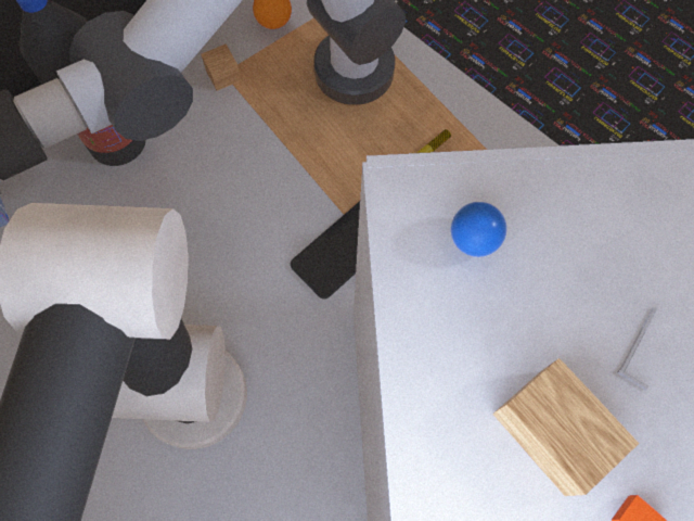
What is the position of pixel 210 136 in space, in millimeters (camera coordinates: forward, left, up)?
(1015, 210, 192)

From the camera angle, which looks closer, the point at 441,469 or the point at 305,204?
the point at 441,469

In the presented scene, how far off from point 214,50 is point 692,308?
79.7 cm

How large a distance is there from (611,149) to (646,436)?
0.726ft

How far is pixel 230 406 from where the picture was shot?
83.4cm

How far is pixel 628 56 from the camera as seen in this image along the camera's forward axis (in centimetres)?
220.6

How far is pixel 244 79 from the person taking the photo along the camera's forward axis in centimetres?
105.2

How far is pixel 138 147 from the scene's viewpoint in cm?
98.9

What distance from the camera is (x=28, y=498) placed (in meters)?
0.45

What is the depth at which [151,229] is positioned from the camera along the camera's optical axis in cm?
48.5

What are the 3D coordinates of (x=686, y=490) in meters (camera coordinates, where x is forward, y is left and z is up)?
(0.430, -0.223, -0.150)

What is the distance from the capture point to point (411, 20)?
7.396 ft

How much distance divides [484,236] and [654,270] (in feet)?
0.45

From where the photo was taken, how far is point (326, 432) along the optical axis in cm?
85.7

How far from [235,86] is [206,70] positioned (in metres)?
0.05

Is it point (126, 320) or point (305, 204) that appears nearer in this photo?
point (126, 320)

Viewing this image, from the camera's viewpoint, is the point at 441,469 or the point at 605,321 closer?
the point at 441,469
